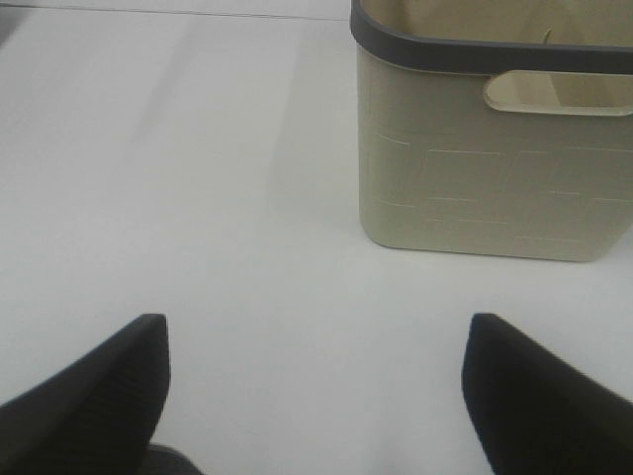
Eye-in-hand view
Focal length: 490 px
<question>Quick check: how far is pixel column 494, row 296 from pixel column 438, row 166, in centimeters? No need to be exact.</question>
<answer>13 cm</answer>
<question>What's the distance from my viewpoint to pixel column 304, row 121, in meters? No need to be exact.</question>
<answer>0.54 m</answer>
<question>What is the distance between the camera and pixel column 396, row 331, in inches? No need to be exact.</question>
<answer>15 in</answer>
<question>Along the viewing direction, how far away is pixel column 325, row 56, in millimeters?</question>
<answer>611 mm</answer>
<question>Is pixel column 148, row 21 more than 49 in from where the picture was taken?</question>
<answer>no</answer>
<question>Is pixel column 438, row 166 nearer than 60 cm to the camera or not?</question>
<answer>yes</answer>
